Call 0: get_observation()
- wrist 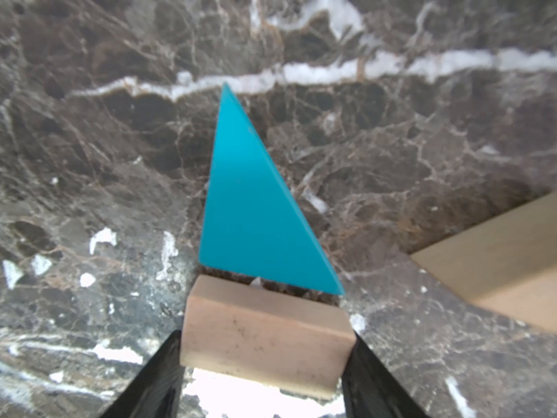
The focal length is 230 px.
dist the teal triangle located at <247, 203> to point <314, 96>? Around 4.6 centimeters
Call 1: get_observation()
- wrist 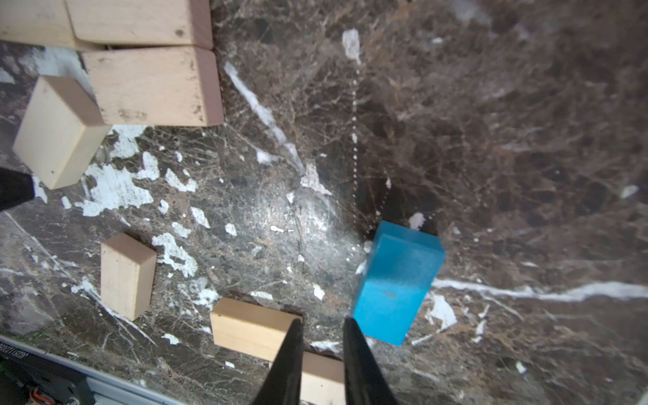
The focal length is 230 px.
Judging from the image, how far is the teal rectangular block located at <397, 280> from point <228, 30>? Around 13.2 centimeters
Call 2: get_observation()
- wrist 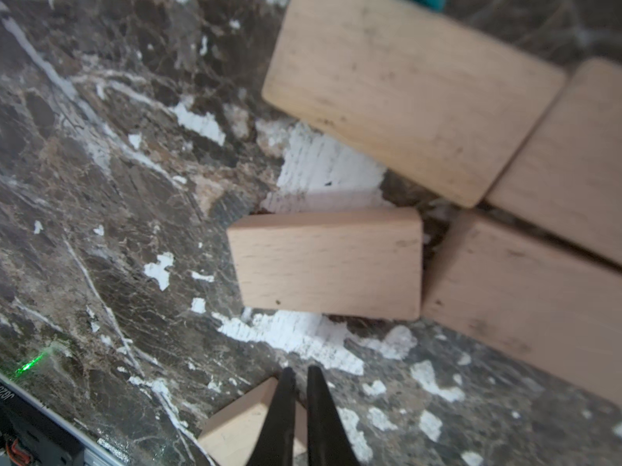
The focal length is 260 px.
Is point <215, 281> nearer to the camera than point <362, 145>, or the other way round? Point <362, 145>
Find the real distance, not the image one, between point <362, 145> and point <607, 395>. Around 8.9 centimeters
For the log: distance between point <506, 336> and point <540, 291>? Around 1.5 centimeters
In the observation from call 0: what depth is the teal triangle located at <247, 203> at Around 5.6 centimeters
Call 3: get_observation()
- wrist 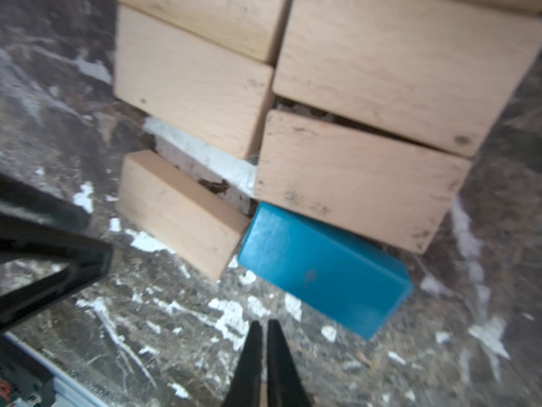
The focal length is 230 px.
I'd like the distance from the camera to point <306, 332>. Around 11.7 centimeters
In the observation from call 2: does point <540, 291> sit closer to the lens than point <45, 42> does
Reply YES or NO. YES
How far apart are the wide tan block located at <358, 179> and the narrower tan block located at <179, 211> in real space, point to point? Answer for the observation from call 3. Around 7.2 centimeters
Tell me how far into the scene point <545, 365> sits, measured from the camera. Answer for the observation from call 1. Around 12.7 centimeters
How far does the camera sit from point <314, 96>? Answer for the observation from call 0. Around 8.0 centimeters
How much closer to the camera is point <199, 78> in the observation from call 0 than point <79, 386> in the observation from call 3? 14.5 centimeters
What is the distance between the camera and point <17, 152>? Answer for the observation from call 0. Around 7.5 centimeters
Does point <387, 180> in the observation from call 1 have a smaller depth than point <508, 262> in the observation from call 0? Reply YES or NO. NO
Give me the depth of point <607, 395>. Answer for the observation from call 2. Around 7.2 centimeters
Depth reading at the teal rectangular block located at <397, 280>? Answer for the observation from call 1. Around 11.0 centimeters
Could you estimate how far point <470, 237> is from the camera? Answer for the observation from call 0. Around 9.2 centimeters
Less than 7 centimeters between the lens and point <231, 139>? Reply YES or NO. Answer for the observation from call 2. NO
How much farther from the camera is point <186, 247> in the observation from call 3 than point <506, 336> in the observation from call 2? 2.8 centimeters
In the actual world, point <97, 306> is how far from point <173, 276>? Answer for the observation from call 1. Around 10.6 centimeters
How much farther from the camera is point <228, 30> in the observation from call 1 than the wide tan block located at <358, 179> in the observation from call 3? 2.7 centimeters
